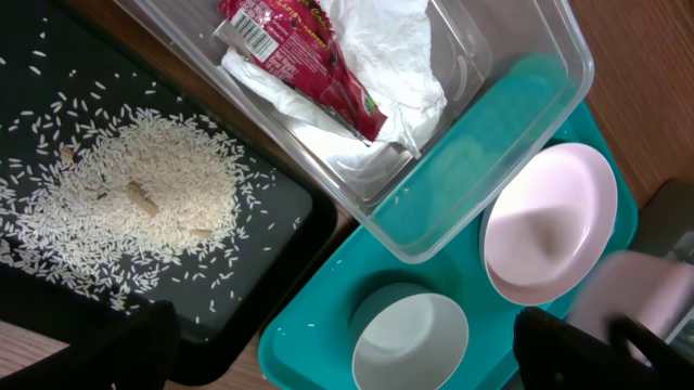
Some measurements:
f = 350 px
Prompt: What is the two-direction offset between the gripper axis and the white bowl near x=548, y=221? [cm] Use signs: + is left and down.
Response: (-23, 13)

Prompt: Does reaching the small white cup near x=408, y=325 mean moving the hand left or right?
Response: right

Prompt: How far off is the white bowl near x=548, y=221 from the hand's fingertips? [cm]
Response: 38

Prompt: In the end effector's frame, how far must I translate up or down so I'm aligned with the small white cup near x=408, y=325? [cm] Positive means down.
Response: 21

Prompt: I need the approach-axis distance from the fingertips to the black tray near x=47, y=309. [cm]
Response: 12

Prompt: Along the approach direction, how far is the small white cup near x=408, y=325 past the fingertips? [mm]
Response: 200

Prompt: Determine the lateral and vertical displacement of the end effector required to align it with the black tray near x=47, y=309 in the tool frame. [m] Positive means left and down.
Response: (0.22, 0.12)

